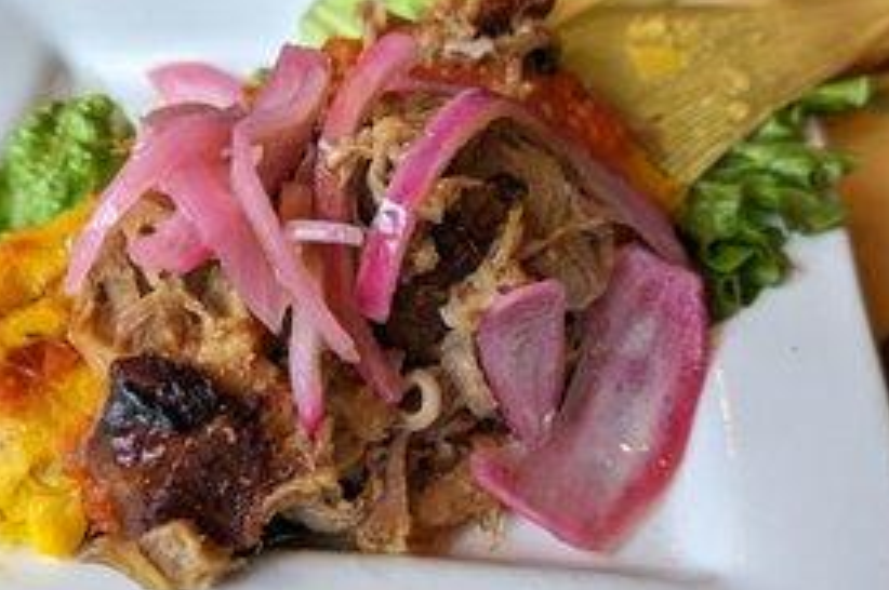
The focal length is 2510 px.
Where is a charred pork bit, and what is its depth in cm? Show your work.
Position in the image: (180, 455)
Edges: (111, 387), (261, 533)
Size in the image = sqrt((261 - 111)^2 + (533 - 387)^2) = 209 px
Physical size: about 3.5 cm
Distance = focal length * physical size / size in the image = 2510 * 3.5 / 209 = 42.0 cm
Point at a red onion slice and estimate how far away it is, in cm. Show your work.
Position in the image: (614, 410)
Edges: (553, 533), (686, 270)
Size in the image = sqrt((686 - 553)^2 + (533 - 270)^2) = 295 px
Physical size: about 5.3 cm
Distance = focal length * physical size / size in the image = 2510 * 5.3 / 295 = 45.1 cm
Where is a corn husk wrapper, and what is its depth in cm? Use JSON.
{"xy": [767, 40], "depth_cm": 53.7}
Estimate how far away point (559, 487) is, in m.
0.444
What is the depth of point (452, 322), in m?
0.446
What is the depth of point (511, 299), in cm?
44.4
